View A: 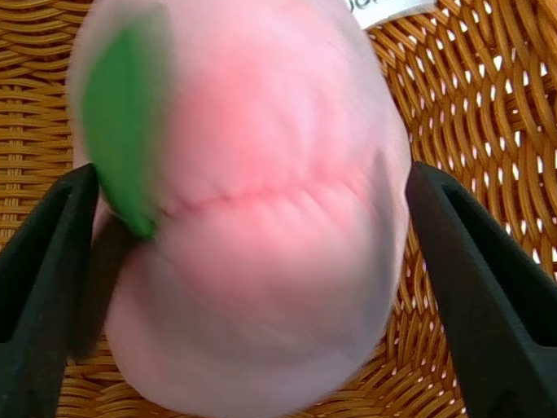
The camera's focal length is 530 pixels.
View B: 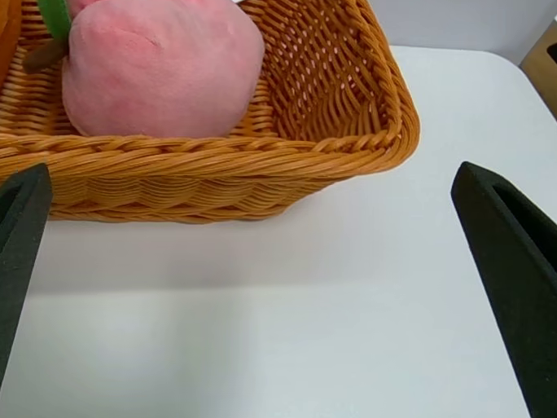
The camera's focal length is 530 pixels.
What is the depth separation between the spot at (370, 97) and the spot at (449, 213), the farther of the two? 3.5 in behind.
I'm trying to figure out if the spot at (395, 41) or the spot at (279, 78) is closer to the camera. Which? Looks like the spot at (279, 78).
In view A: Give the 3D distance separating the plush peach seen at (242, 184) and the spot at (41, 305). Roughly 2.0 in.
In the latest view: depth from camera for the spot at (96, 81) It's roughly 8.6 in from the lens.
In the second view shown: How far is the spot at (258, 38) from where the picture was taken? 11.1 in.
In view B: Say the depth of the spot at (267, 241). 11.7 in from the camera.
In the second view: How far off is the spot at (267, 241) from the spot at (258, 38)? Estimated: 4.3 in.
